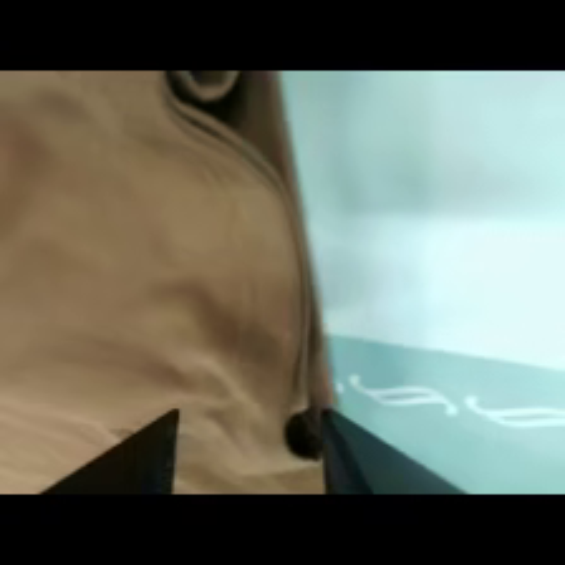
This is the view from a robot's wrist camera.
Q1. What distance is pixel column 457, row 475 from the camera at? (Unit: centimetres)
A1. 20.7 cm.

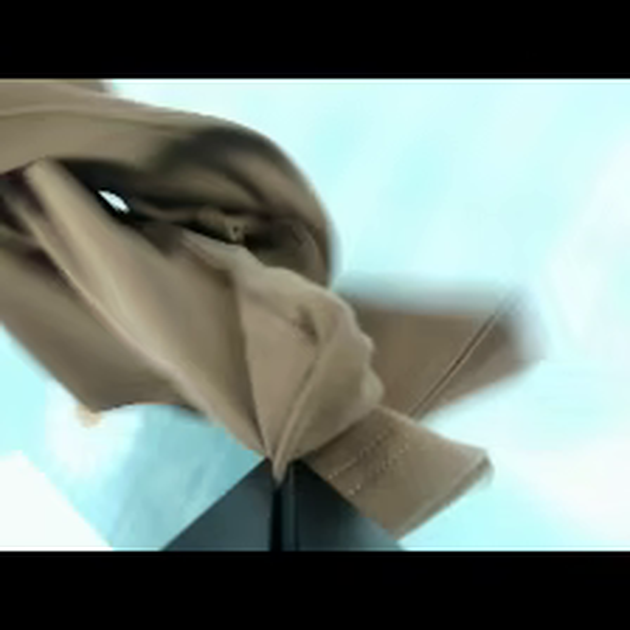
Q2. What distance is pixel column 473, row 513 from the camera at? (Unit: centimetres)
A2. 39.1 cm.

